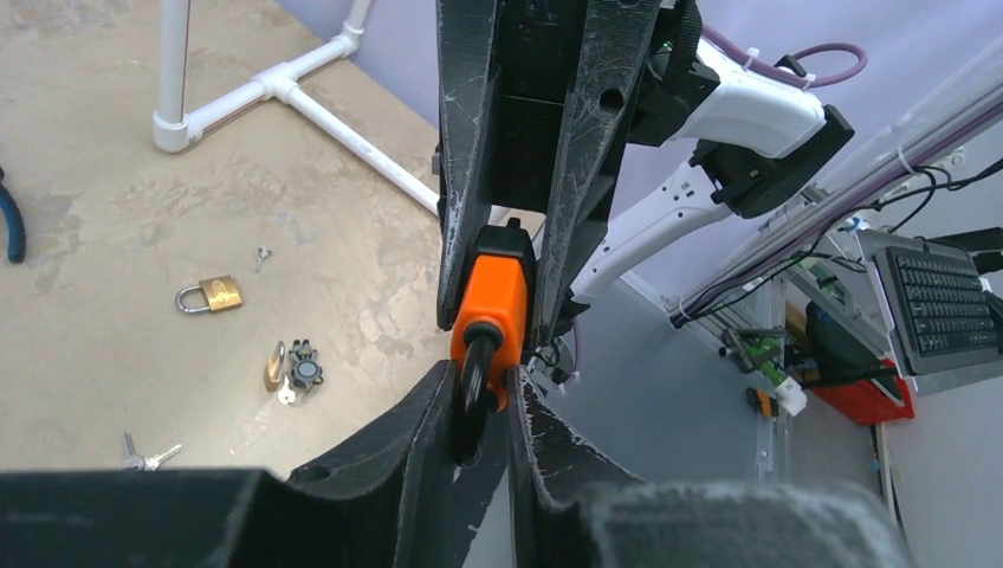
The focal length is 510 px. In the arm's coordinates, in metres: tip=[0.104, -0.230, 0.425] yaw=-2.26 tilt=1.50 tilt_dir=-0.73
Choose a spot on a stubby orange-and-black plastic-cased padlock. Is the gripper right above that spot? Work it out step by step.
Stubby orange-and-black plastic-cased padlock: pixel (496, 307)
Going straight down, the gripper lands at: (482, 371)
Offset right in the image ≈ -0.004 m
Offset up in the image ≈ 0.011 m
Image right, in the arm's axes = (cos(yaw), sin(yaw)) = (cos(-2.26), sin(-2.26)) = (-0.636, -0.772)
Image up, in the arm's axes = (-sin(yaw), cos(yaw)) = (0.772, -0.636)
Move = offset right * image right + offset up * image up = -0.004 * (-0.636, -0.772) + 0.011 * (0.772, -0.636) = (0.011, -0.004) m
Goal = tip + move = (0.104, -0.230) + (0.011, -0.004) = (0.115, -0.234) m
Distance to move = sqrt(0.011^2 + (-0.004)^2) = 0.012 m
Lined up (within 0.02 m)? 0.012 < 0.02, so yes
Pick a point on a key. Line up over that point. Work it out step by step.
Key: pixel (168, 454)
Going straight down, the gripper lands at: (482, 371)
Offset right in the image ≈ -0.109 m
Offset up in the image ≈ 0.082 m (measured in the arm's xy plane; from this camera angle, the point appears below the landing spot)
Image right, in the arm's axes = (cos(yaw), sin(yaw)) = (cos(-2.26), sin(-2.26)) = (-0.636, -0.772)
Image up, in the arm's axes = (-sin(yaw), cos(yaw)) = (0.772, -0.636)
Move = offset right * image right + offset up * image up = -0.109 * (-0.636, -0.772) + 0.082 * (0.772, -0.636) = (0.133, 0.032) m
Goal = tip + move = (0.104, -0.230) + (0.133, 0.032) = (0.237, -0.198) m
Distance to move = sqrt(0.133^2 + 0.032^2) = 0.137 m
Lined up before the move (within 0.02 m)? 0.137 >= 0.02, so no
